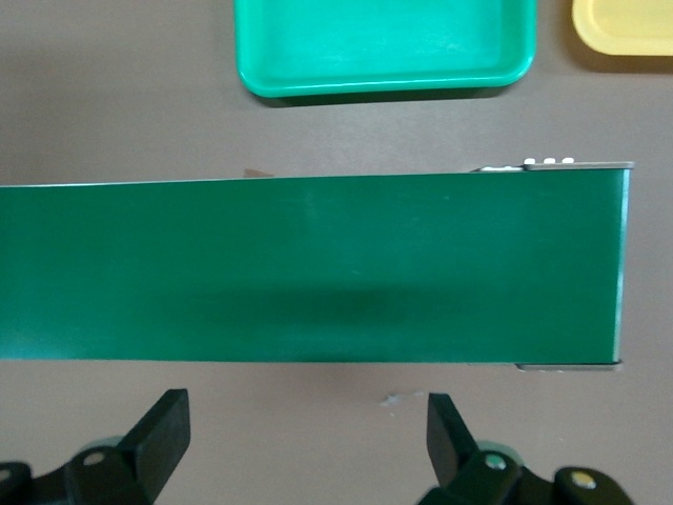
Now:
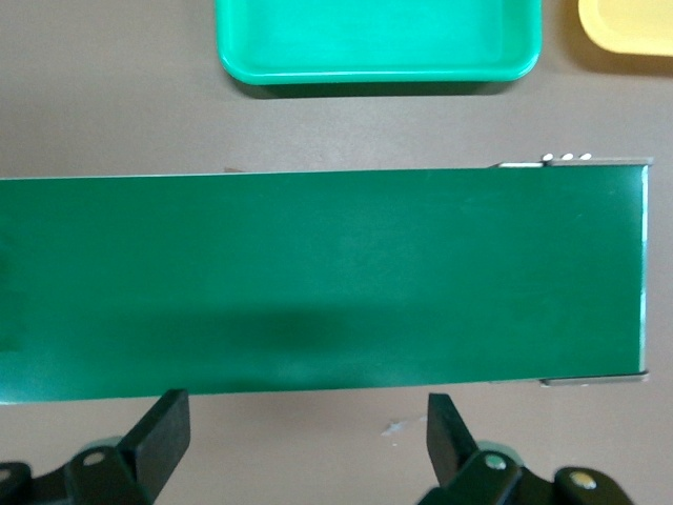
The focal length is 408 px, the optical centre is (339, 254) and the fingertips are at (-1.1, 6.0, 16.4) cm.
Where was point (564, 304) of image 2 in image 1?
[541, 297]
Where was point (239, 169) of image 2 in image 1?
[257, 171]
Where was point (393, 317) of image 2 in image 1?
[385, 302]
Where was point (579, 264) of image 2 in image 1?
[556, 261]
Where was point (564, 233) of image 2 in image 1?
[541, 232]
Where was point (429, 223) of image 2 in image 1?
[417, 222]
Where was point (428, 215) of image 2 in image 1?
[415, 214]
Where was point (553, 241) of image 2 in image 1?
[531, 239]
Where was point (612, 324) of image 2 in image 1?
[587, 317]
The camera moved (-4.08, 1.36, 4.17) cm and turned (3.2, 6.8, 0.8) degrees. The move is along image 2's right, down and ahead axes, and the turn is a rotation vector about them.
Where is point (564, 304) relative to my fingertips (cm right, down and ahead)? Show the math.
Same point in image 1: (541, 297)
Lens distortion: small
Corrected for the turn = (541, 297) rotated by (-3.2, -6.8, -0.8) degrees = (486, 315)
Parallax in x = 486 - 564 = -78 px
Pixels from centre = 486 - 339 = 147 px
Depth = (focal length * move right - pixels from centre * move ahead) / parallax = (408 * (-4.08) - 147 * 4.17) / (-78) = (-1664.64 - 612.99) / (-78) = -2277.63 / (-78) = 29.2 cm
Right of the camera ≈ 16.3 cm
Down from the camera ≈ 3.6 cm
From the fingertips = (right, down, depth) - fingertips = (16.3, 3.6, 29.2) - (-1.1, 6.0, 16.4) = (17.4, -2.4, 12.8) cm
Between the fingers? no
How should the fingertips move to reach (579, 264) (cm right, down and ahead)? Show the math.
Same point in image 1: (556, 261)
Lens distortion: small
Corrected for the turn = (556, 261) rotated by (-3.2, -6.8, -0.8) degrees = (498, 280)
Parallax in x = 498 - 579 = -81 px
Pixels from centre = 498 - 339 = 159 px
Depth = (focal length * move right - pixels from centre * move ahead) / parallax = (408 * (-4.08) - 159 * 4.17) / (-81) = (-1664.64 - 663.03) / (-81) = -2327.67 / (-81) = 28.7 cm
Right of the camera ≈ 17.1 cm
Down from the camera ≈ 0.7 cm
From the fingertips = (right, down, depth) - fingertips = (17.1, 0.7, 28.7) - (-1.1, 6.0, 16.4) = (18.2, -5.3, 12.3) cm
Between the fingers? no
